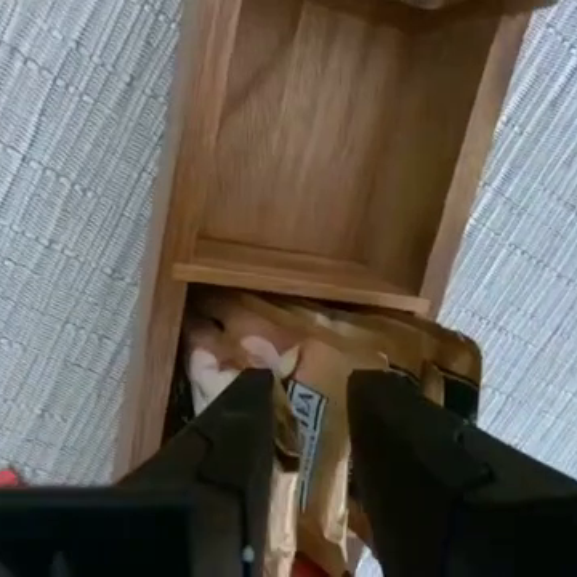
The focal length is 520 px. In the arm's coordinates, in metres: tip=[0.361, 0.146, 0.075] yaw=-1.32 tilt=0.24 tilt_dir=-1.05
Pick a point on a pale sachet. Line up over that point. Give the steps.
Pale sachet: at (363, 356)
Where the gripper would land: (302, 369)
Error right in the image ≈ 0.014 m
Error up in the image ≈ 0.003 m
Image right, in the arm's axes = (cos(yaw), sin(yaw)) = (cos(-1.32), sin(-1.32)) = (0.248, -0.969)
Image up, in the arm's axes = (-sin(yaw), cos(yaw)) = (0.969, 0.248)
Move = error right * image right + error up * image up = 0.014 * (0.248, -0.969) + 0.003 * (0.969, 0.248) = (0.006, -0.013) m
Goal = tip + move = (0.361, 0.146) + (0.006, -0.013) = (0.367, 0.133) m
Distance to move = sqrt(0.006^2 + (-0.013)^2) = 0.014 m
Lined up already (within 0.02 m)? 0.014 < 0.02, so yes
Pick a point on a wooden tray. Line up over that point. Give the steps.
Wooden tray: at (322, 145)
Where the gripper would land: (302, 369)
Error right in the image ≈ 0.023 m
Error up in the image ≈ 0.047 m
Image right, in the arm's axes = (cos(yaw), sin(yaw)) = (cos(-1.32), sin(-1.32)) = (0.248, -0.969)
Image up, in the arm's axes = (-sin(yaw), cos(yaw)) = (0.969, 0.248)
Move = error right * image right + error up * image up = 0.023 * (0.248, -0.969) + 0.047 * (0.969, 0.248) = (0.051, -0.011) m
Goal = tip + move = (0.361, 0.146) + (0.051, -0.011) = (0.412, 0.135) m
Distance to move = sqrt(0.051^2 + (-0.011)^2) = 0.052 m
Lined up already (within 0.02 m)? 0.052 >= 0.02, so no
